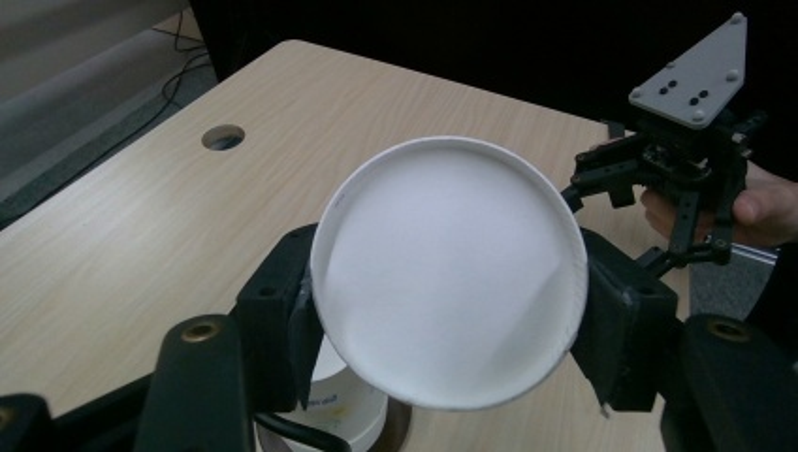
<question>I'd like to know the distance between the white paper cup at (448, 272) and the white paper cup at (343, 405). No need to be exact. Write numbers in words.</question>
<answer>Thirteen centimetres.</answer>
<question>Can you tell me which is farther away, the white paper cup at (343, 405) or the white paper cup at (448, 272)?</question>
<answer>The white paper cup at (343, 405).</answer>
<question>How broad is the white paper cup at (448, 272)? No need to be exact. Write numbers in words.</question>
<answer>Six centimetres.</answer>
